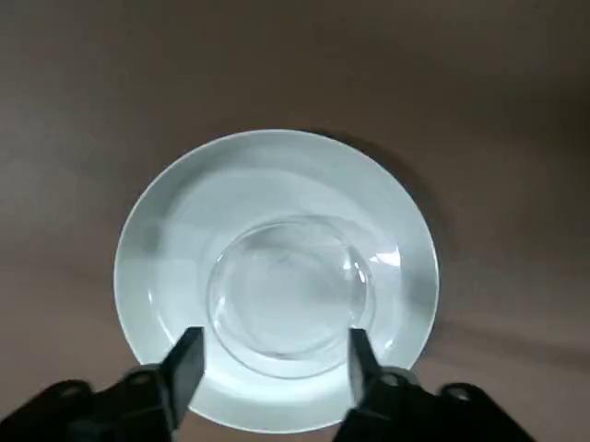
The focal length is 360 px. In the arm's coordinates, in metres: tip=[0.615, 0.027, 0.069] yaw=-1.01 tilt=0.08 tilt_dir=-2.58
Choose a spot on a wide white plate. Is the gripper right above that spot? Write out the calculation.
Wide white plate: pixel (244, 180)
Going straight down, the gripper lands at: (284, 290)
Gap right in the picture ≈ -0.021 m
Gap up in the picture ≈ 0.066 m
Picture right, in the arm's axes = (cos(yaw), sin(yaw)) = (cos(-1.01), sin(-1.01)) = (0.532, -0.847)
Picture up, in the arm's axes = (-sin(yaw), cos(yaw)) = (0.847, 0.532)
Move = gap right × picture right + gap up × picture up = -0.021 × (0.532, -0.847) + 0.066 × (0.847, 0.532) = (0.045, 0.053) m
New position = tip + move = (0.615, 0.027) + (0.045, 0.053) = (0.660, 0.080) m
Distance to move = √(0.045² + 0.053²) = 0.070 m
Lined up (within 0.02 m)? 0.070 ≥ 0.02, so no
